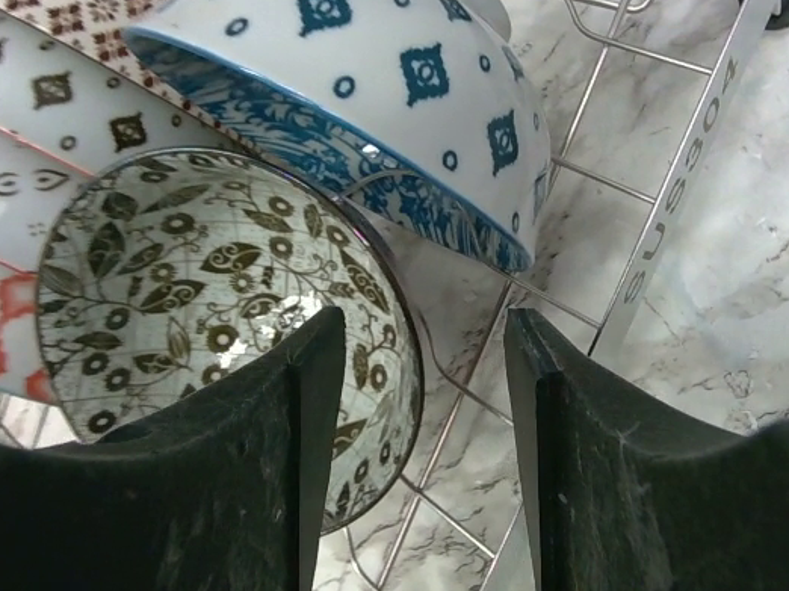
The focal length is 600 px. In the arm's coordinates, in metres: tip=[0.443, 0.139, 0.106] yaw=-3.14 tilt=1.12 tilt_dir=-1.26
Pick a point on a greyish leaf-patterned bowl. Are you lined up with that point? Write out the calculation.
Greyish leaf-patterned bowl: at (189, 257)
Going straight down, the gripper lands at: (552, 323)
Error right in the image ≈ -0.076 m
Error up in the image ≈ 0.020 m
Image right, in the arm's axes = (cos(yaw), sin(yaw)) = (cos(-3.14), sin(-3.14)) = (-1.000, -0.002)
Image up, in the arm's axes = (-sin(yaw), cos(yaw)) = (0.002, -1.000)
Move = error right × image right + error up × image up = -0.076 × (-1.000, -0.002) + 0.020 × (0.002, -1.000) = (0.076, -0.020) m
Goal = tip + move = (0.443, 0.139) + (0.076, -0.020) = (0.519, 0.119) m
Length of the move = √(0.076² + (-0.020)²) = 0.079 m
Lined up (within 0.02 m)? 0.079 ≥ 0.02, so no
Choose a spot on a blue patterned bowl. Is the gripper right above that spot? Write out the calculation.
Blue patterned bowl: at (345, 68)
Going straight down, the gripper lands at: (552, 323)
Error right in the image ≈ 0.014 m, ignoring height (the point only appears left of the landing spot because of the viewpoint)
Error up in the image ≈ 0.044 m
Image right, in the arm's axes = (cos(yaw), sin(yaw)) = (cos(-3.14), sin(-3.14)) = (-1.000, -0.002)
Image up, in the arm's axes = (-sin(yaw), cos(yaw)) = (0.002, -1.000)
Move = error right × image right + error up × image up = 0.014 × (-1.000, -0.002) + 0.044 × (0.002, -1.000) = (-0.014, -0.044) m
Goal = tip + move = (0.443, 0.139) + (-0.014, -0.044) = (0.429, 0.095) m
Length of the move = √((-0.014)² + (-0.044)²) = 0.046 m
Lined up (within 0.02 m)? 0.046 ≥ 0.02, so no
